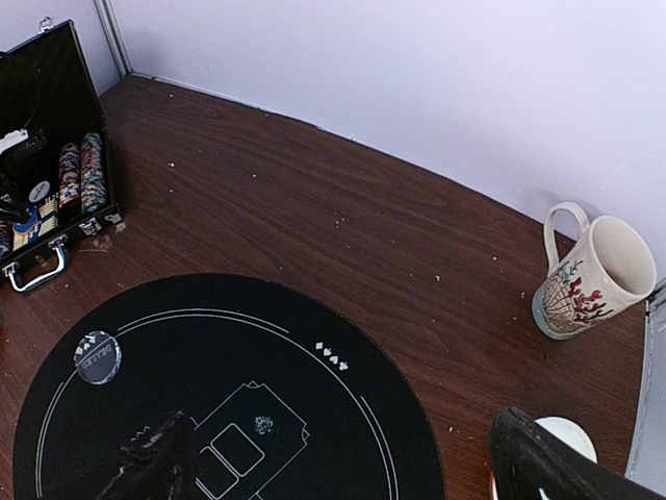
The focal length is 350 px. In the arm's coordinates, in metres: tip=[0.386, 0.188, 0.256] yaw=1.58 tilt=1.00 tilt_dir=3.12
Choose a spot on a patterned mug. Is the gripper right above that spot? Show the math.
Patterned mug: pixel (590, 281)
Going straight down, the gripper lands at: (332, 451)
Offset right in the image ≈ 0.238 m
Offset up in the image ≈ 0.115 m
Image right, in the arm's axes = (cos(yaw), sin(yaw)) = (cos(1.58), sin(1.58)) = (-0.009, 1.000)
Image up, in the arm's axes = (-sin(yaw), cos(yaw)) = (-1.000, -0.009)
Move = offset right × image right + offset up × image up = 0.238 × (-0.009, 1.000) + 0.115 × (-1.000, -0.009) = (-0.117, 0.237) m
Goal = tip + move = (0.386, 0.188) + (-0.117, 0.237) = (0.269, 0.425) m
Distance to move = √((-0.117)² + 0.237²) = 0.264 m
Lined up (within 0.02 m)? 0.264 ≥ 0.02, so no
